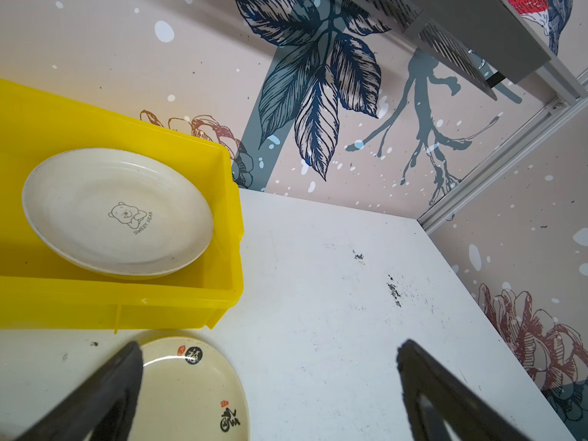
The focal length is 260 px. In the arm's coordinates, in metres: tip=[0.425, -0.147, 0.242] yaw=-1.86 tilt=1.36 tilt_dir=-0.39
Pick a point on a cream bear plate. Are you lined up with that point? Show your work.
Cream bear plate: pixel (115, 211)
Where the gripper would land if lowered vertically: below the picture
Offset right in the picture ≈ -0.118 m
Offset up in the picture ≈ 0.197 m
Picture right, in the arm's axes = (cos(yaw), sin(yaw)) = (cos(-1.86), sin(-1.86)) = (-0.285, -0.958)
Picture up, in the arm's axes = (-sin(yaw), cos(yaw)) = (0.958, -0.285)
Move = offset right × picture right + offset up × picture up = -0.118 × (-0.285, -0.958) + 0.197 × (0.958, -0.285) = (0.222, 0.057) m
New position = tip + move = (0.425, -0.147) + (0.222, 0.057) = (0.647, -0.090) m
Distance to move = √(0.222² + 0.057²) = 0.229 m
Lined up (within 0.02 m)? 0.229 ≥ 0.02, so no
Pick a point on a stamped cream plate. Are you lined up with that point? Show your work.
Stamped cream plate: pixel (192, 403)
Where the gripper would land if lowered vertically: below the picture
Offset right in the picture ≈ 0.021 m
Offset up in the picture ≈ 0.041 m
Picture right, in the arm's axes = (cos(yaw), sin(yaw)) = (cos(-1.86), sin(-1.86)) = (-0.285, -0.958)
Picture up, in the arm's axes = (-sin(yaw), cos(yaw)) = (0.958, -0.285)
Move = offset right × picture right + offset up × picture up = 0.021 × (-0.285, -0.958) + 0.041 × (0.958, -0.285) = (0.033, -0.032) m
New position = tip + move = (0.425, -0.147) + (0.033, -0.032) = (0.458, -0.179) m
Distance to move = √(0.033² + (-0.032)²) = 0.046 m
Lined up (within 0.02 m)? 0.046 ≥ 0.02, so no
